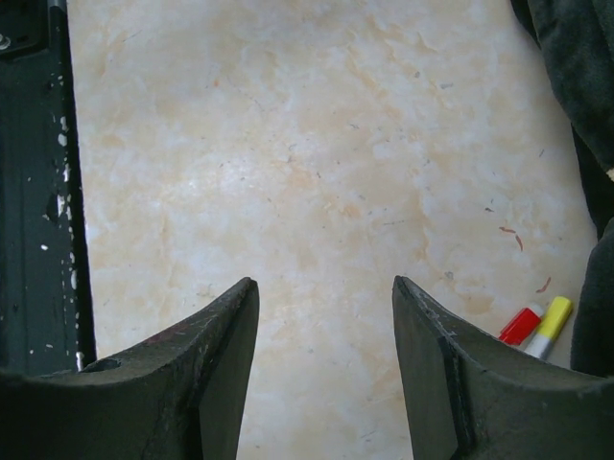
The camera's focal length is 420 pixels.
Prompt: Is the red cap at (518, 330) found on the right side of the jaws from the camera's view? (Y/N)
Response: Y.

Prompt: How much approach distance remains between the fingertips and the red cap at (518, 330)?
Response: 4.4 cm.

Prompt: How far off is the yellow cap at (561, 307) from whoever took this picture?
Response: 27.2 cm.

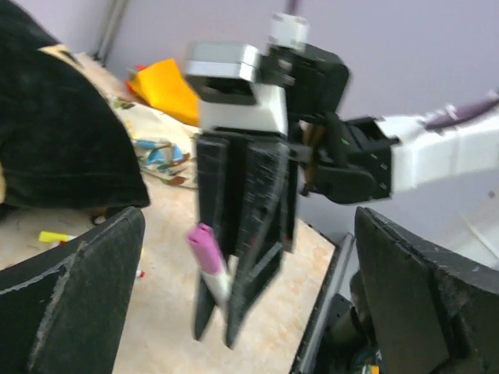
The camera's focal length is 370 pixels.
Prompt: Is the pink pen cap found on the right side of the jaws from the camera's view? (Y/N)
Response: N.

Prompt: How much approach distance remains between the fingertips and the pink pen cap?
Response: 1.3 cm.

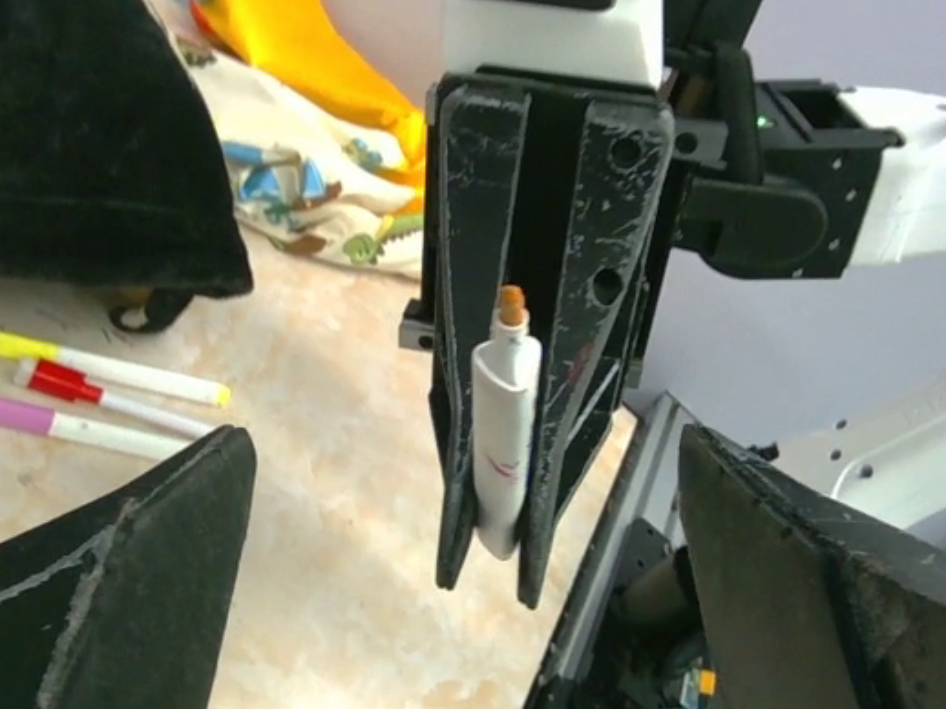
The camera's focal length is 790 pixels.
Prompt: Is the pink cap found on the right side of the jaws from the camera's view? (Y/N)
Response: N.

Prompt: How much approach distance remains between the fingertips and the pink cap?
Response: 12.8 cm.

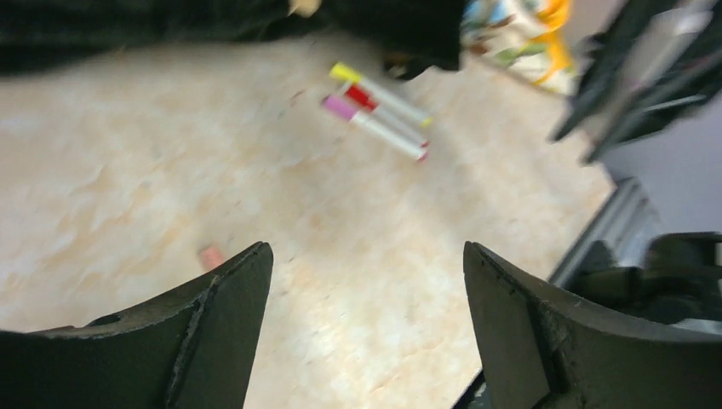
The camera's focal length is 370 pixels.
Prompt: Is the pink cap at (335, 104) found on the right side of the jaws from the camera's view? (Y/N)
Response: N.

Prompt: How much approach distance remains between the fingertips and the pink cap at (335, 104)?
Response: 21.6 cm.

